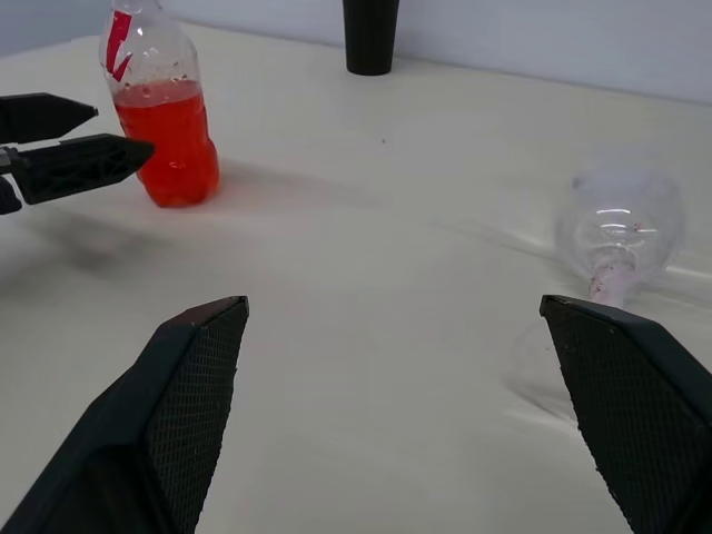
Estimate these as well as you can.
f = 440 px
Query: Say the depth of the spot at pixel x=595, y=383. Report lengths in centimeters.
Result: approximately 8.2 centimetres
Query: Order the spot at pixel x=157, y=18 and the spot at pixel x=233, y=172 by distance to the camera: which is closest?
Result: the spot at pixel x=157, y=18
Query: Checking: how far is the spot at pixel x=274, y=178 from my camera right now? Report lengths in centimeters.
Result: approximately 37.2 centimetres
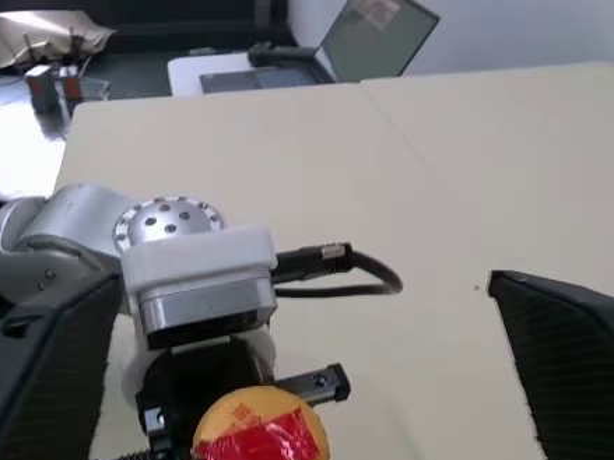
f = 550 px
Query: Say the depth of the spot at pixel x=213, y=357. Report lengths in centimeters.
Result: approximately 20.4 centimetres
Query: Order the spot at pixel x=44, y=459 and the spot at pixel x=550, y=392 by distance to the camera: which is closest?
Result: the spot at pixel x=44, y=459
Query: Checking: how far is the spot at pixel x=224, y=441 from my camera right now? Report lengths in centimeters.
Result: approximately 11.9 centimetres
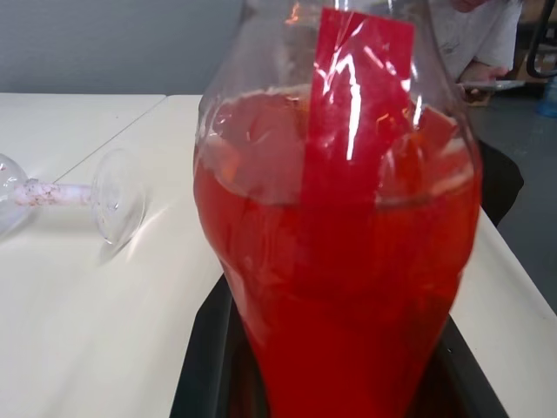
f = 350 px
Query: Say the depth of the spot at pixel x=17, y=172. Report lengths in centimeters.
Result: approximately 25.0 centimetres
Query: Order the spot at pixel x=131, y=129 and the spot at pixel x=130, y=391 by distance to the camera: which is closest?
Result: the spot at pixel x=130, y=391
Query: Checking: how far is the spot at pixel x=142, y=109 from my camera right now? Report lengths in centimeters.
Result: approximately 52.0 centimetres
